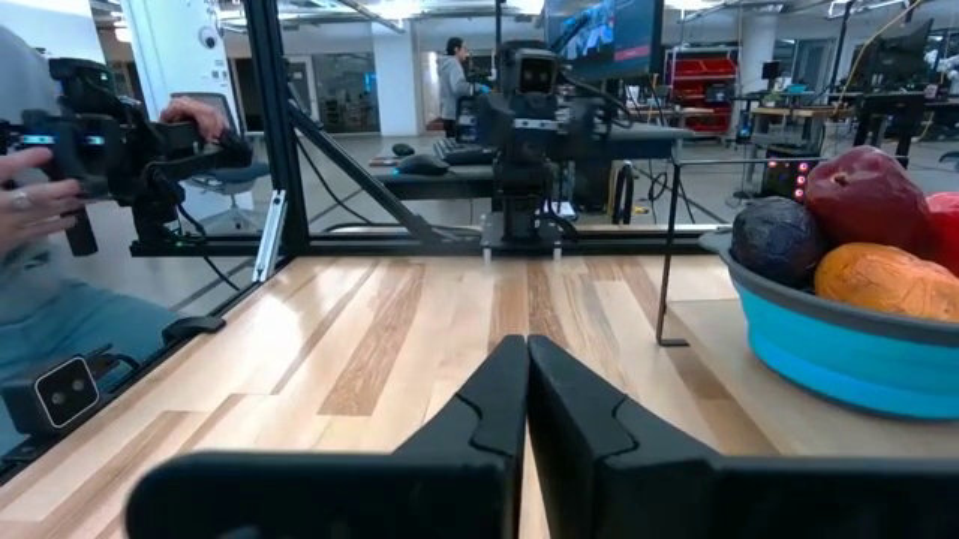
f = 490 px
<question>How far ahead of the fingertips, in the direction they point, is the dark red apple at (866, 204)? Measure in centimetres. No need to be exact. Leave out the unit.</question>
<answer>20</answer>
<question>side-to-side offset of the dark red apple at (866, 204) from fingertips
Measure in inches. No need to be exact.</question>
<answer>right by 9</answer>
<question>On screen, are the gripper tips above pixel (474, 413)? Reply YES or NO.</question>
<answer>YES</answer>
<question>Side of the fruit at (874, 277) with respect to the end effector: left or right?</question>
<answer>right</answer>
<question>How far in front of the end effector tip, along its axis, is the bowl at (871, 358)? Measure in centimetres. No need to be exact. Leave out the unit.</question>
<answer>15</answer>
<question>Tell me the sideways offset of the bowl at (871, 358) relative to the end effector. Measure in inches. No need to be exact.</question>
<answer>right by 8</answer>
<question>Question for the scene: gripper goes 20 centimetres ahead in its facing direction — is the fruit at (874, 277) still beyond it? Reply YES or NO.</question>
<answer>NO</answer>
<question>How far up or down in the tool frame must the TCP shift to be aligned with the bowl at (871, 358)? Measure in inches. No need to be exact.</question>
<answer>down by 3</answer>
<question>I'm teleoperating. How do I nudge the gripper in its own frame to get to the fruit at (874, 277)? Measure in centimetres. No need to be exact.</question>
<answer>right by 21, then down by 4, then forward by 16</answer>
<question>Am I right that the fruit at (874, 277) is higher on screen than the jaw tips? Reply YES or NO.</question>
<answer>YES</answer>
